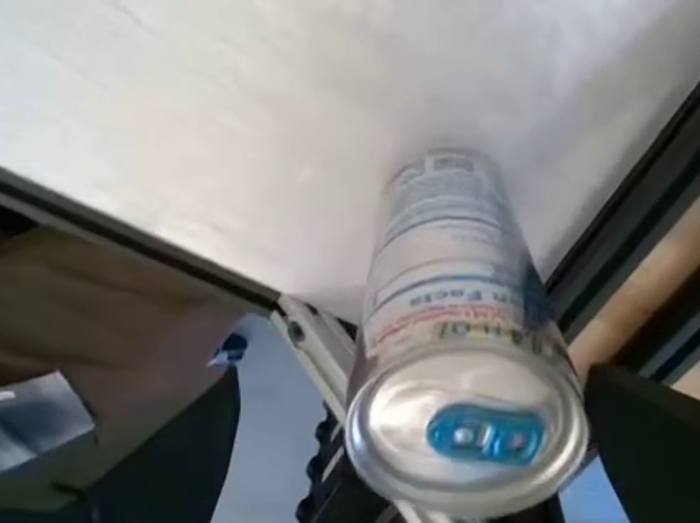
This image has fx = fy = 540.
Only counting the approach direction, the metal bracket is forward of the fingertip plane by 134 mm.
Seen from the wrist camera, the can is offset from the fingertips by 8 mm to the right.
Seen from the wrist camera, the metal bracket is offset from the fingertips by 39 mm to the left.
